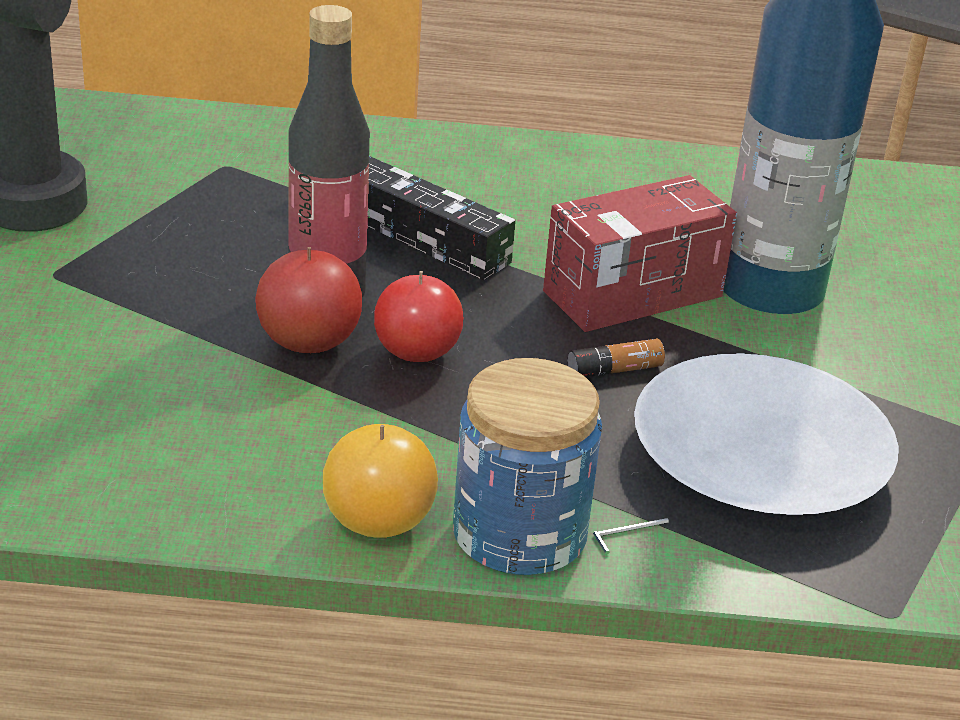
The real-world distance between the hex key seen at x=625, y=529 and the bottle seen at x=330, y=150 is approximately 0.35 m.
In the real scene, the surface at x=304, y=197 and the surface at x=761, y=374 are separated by 0.36 m, point to point.
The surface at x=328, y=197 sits 1.22 m from the camera.
